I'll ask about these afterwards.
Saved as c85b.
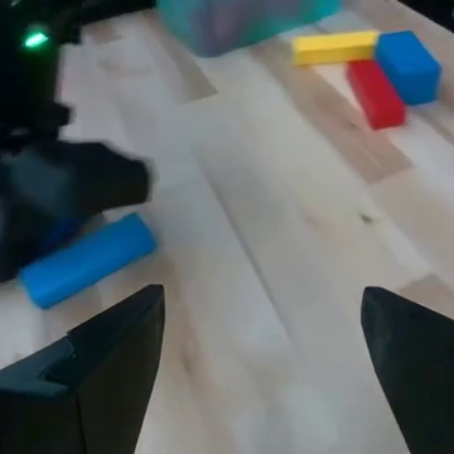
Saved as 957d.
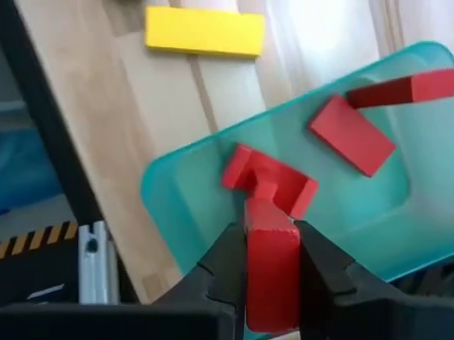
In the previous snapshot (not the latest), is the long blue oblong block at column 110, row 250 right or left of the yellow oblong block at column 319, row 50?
left

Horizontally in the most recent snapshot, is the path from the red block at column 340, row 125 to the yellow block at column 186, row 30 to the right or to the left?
left

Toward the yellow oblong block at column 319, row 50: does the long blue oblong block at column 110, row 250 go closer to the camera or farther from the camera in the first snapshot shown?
farther

